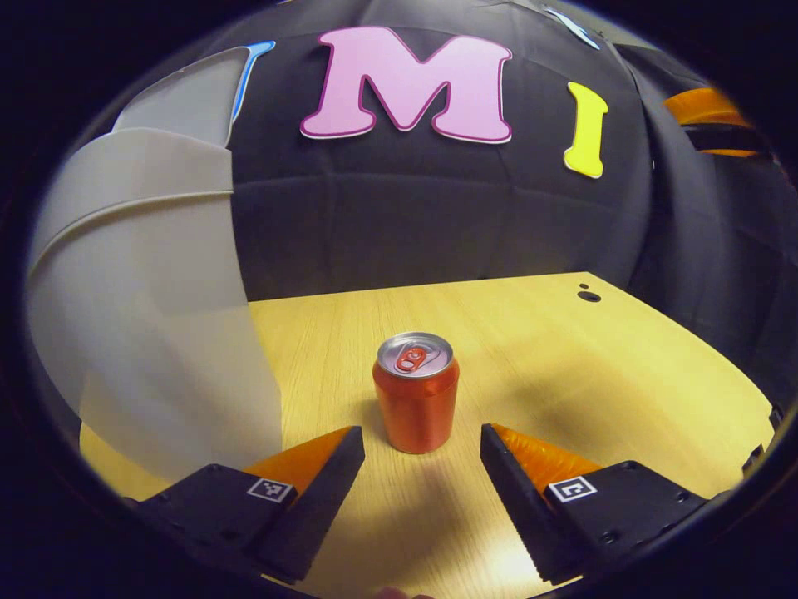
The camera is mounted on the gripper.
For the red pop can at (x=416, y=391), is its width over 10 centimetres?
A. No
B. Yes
A
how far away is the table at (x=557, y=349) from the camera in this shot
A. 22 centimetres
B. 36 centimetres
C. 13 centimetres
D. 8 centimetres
B
